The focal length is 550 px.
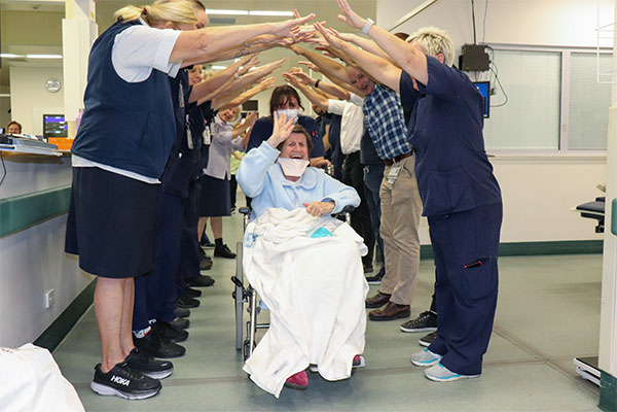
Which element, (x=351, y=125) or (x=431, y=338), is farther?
(x=351, y=125)

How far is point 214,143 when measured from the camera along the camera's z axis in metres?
4.93

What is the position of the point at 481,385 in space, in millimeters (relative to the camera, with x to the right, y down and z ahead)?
(780, 807, 2459)

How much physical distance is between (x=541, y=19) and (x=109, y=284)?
5.25 meters

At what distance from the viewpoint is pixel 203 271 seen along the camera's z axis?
5.05m

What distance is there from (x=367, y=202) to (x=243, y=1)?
187 inches

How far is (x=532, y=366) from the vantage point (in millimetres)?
2707

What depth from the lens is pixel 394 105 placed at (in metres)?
3.48

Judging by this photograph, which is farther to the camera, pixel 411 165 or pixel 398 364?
pixel 411 165

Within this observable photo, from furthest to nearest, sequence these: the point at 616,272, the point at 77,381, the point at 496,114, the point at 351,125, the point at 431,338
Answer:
the point at 496,114 > the point at 351,125 > the point at 431,338 > the point at 77,381 > the point at 616,272

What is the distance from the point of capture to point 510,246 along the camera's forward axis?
19.2 ft

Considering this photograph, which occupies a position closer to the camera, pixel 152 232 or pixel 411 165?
pixel 152 232

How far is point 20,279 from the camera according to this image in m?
2.49

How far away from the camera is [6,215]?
7.34ft

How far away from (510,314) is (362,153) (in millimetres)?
1557

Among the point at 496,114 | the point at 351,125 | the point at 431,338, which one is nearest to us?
the point at 431,338

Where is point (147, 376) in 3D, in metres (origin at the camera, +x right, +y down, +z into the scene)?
(-0.69, 0.73, 2.36)

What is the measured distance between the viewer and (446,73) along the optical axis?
2291 millimetres

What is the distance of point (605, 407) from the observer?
7.10 ft

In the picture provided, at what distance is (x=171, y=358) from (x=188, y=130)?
1.27m

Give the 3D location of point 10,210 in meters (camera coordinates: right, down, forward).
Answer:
(-1.24, 0.02, 2.27)

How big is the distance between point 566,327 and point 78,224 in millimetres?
2847

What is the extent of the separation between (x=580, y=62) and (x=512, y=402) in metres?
4.81
